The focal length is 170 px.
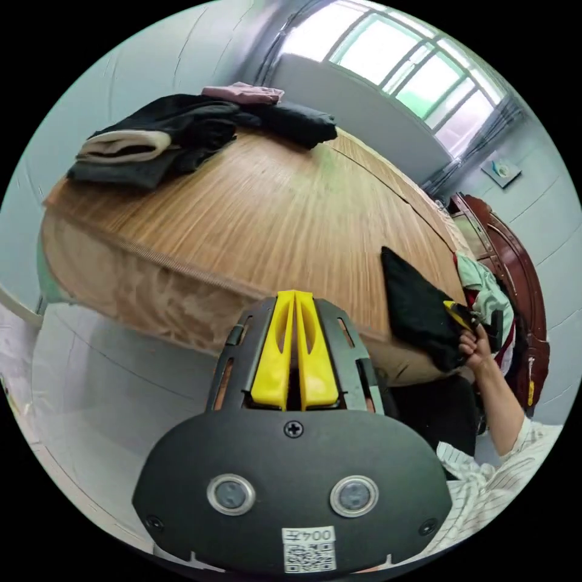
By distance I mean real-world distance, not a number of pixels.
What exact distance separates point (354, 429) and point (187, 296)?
0.19 meters

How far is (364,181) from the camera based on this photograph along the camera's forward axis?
1.521 ft

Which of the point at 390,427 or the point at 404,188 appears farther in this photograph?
the point at 404,188

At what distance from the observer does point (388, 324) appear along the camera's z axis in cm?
23.4

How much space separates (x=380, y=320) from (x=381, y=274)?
0.09 metres

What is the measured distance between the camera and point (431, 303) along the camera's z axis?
12.24 inches

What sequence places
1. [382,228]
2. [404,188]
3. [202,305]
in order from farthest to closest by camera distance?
[404,188], [382,228], [202,305]

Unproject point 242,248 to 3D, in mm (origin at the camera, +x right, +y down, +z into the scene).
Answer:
(-57, -54, 187)

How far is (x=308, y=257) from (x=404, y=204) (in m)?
0.66

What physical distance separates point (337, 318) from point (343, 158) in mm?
685

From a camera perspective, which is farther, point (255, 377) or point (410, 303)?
point (410, 303)

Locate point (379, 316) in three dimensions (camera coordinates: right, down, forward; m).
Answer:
(0.128, 0.030, 0.232)

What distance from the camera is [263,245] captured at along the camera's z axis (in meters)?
0.20

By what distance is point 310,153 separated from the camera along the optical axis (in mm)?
399

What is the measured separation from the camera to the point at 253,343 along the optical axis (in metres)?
0.08

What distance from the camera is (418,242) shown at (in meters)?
0.46

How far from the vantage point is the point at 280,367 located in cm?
7.1

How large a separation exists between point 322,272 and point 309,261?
22 mm

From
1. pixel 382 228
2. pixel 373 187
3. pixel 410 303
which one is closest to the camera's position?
pixel 410 303

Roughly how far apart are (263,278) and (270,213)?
109 millimetres

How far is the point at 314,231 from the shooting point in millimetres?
249

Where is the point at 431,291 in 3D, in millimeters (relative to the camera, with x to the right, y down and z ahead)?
(338, -10, 334)
